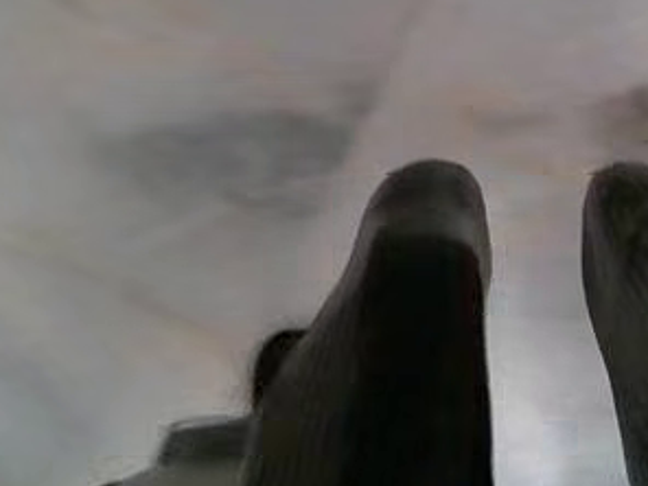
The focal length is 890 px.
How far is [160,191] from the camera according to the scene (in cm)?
68.8

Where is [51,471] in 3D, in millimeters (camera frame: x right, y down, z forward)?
(-194, 162, 683)

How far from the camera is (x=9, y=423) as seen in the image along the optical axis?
27.13 inches

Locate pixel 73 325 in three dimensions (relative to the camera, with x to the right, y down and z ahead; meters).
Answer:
(-0.183, 0.059, 0.688)

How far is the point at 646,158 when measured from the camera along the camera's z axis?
65.2 cm

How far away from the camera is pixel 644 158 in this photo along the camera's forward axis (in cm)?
65.2

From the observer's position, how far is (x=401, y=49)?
0.680 meters

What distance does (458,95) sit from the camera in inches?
26.34

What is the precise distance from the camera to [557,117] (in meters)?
0.660

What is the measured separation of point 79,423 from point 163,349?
0.079m

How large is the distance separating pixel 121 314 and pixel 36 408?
9.0cm

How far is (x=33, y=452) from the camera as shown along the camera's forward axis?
686mm

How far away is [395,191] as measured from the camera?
8.1cm

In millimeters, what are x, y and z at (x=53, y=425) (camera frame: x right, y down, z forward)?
(-194, 130, 685)
